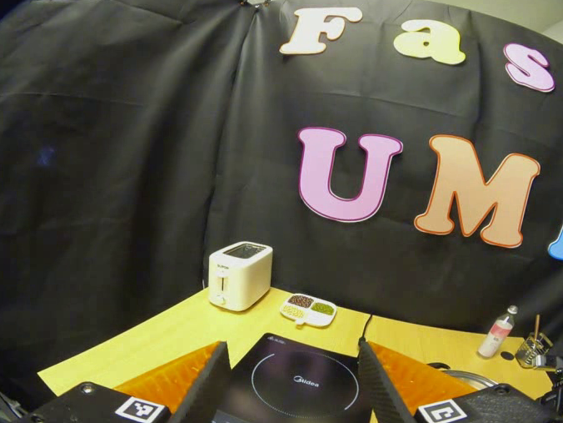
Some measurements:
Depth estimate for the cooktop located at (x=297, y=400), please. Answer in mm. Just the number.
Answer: 318
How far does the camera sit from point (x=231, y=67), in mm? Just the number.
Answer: 862
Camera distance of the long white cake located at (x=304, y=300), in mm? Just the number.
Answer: can't see any long white cake
